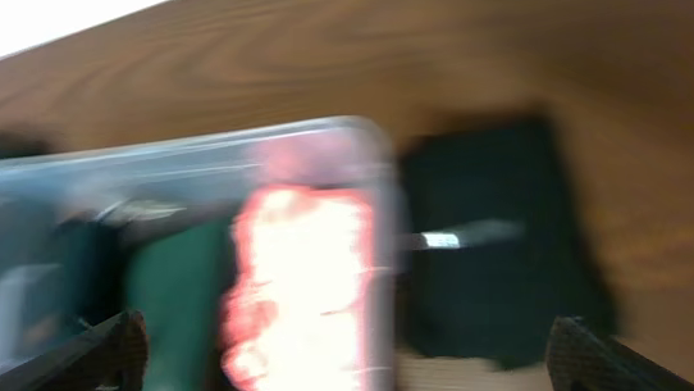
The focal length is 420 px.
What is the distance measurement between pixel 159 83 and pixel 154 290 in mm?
253

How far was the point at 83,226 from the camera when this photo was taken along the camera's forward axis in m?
0.41

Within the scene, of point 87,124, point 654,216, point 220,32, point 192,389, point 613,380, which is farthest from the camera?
point 87,124

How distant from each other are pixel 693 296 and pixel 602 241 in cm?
6.1

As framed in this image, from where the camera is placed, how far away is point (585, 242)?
29.2 cm

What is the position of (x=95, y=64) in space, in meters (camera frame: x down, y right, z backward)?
(-0.170, -0.328, -0.536)

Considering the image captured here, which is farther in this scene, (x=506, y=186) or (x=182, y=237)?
(x=182, y=237)

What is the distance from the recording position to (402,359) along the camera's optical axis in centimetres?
33.3

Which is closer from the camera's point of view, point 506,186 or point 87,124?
point 506,186

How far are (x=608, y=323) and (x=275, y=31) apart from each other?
39.1 centimetres

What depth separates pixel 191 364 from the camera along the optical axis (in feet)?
1.07

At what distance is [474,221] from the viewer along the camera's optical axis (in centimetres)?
30.1

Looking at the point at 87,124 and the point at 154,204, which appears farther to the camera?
the point at 87,124

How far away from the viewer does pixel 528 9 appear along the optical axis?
33.7cm

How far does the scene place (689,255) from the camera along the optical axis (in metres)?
0.27

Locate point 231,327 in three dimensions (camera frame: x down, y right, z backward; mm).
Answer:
(103, -91, -325)

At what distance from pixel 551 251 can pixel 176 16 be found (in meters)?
0.48

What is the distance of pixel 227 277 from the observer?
0.33 metres

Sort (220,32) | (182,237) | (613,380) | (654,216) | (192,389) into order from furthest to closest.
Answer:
(220,32) > (182,237) > (192,389) > (654,216) > (613,380)

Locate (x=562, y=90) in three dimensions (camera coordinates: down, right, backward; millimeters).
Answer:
(-81, 166, -318)

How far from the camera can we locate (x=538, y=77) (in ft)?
1.07

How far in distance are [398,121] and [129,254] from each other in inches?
11.12

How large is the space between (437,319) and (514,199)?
10.3 centimetres
